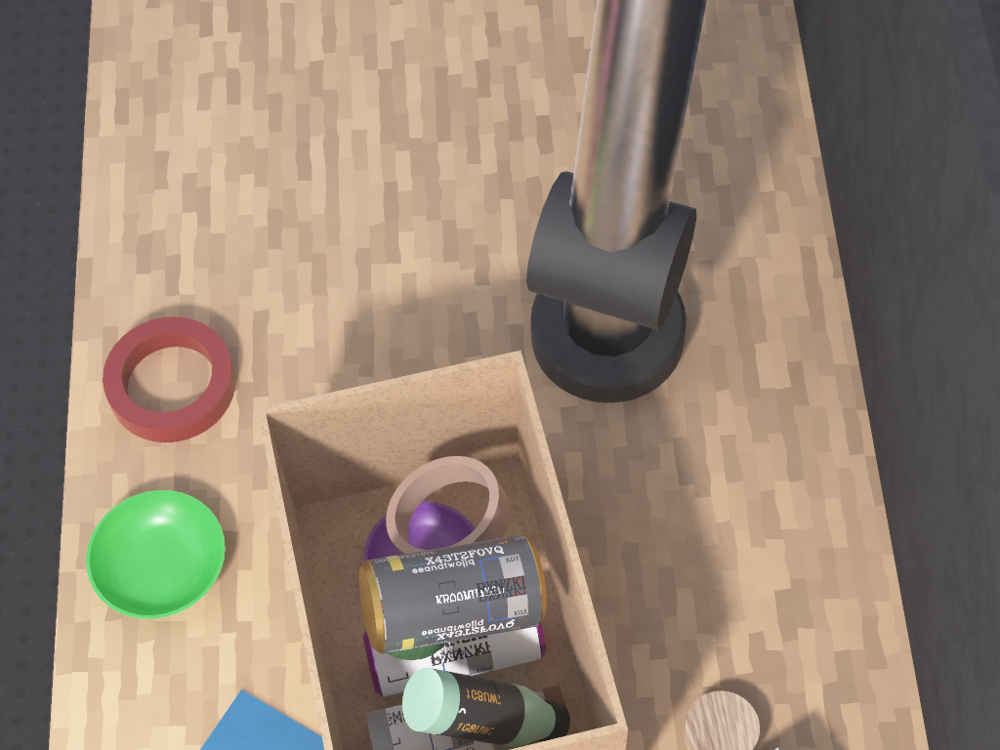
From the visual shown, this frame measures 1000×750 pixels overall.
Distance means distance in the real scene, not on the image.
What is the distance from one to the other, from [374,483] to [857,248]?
445 millimetres

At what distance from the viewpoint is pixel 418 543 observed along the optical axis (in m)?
1.46

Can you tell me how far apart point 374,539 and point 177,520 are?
0.537 ft

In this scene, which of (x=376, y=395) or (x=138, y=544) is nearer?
(x=376, y=395)

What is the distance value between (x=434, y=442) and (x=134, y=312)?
1.044 ft

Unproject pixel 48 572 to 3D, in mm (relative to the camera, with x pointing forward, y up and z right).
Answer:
(2459, -268, -612)

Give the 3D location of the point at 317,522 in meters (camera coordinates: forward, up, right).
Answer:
(1.473, -0.120, -0.148)

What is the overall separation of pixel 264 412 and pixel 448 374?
0.14m

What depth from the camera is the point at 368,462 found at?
144.1cm

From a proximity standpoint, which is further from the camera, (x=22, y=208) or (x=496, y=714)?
(x=22, y=208)

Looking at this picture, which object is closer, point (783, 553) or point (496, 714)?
point (496, 714)

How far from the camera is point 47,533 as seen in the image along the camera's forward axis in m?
2.49

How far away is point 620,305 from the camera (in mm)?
1400

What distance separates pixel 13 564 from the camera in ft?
8.09

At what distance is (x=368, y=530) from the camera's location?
4.819 ft

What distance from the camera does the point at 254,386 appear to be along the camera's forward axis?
153.9 centimetres

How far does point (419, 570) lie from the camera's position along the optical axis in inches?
49.40
